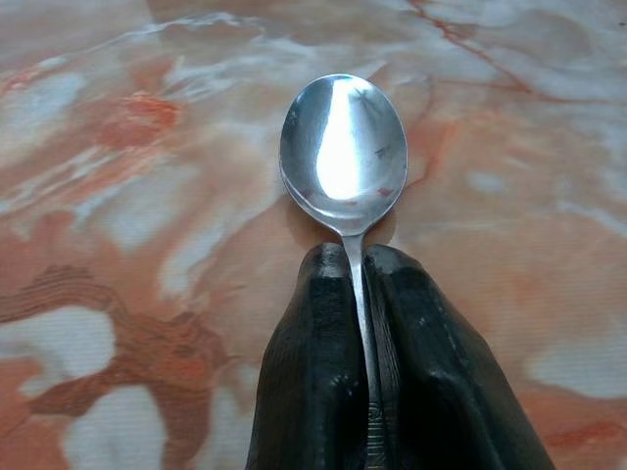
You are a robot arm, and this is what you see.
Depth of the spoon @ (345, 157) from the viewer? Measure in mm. about 131 millimetres
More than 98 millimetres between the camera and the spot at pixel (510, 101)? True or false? true
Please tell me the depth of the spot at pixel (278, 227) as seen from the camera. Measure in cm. about 12.9 centimetres
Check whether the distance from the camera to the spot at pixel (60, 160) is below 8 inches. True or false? true
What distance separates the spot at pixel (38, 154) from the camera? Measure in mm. about 163 millimetres
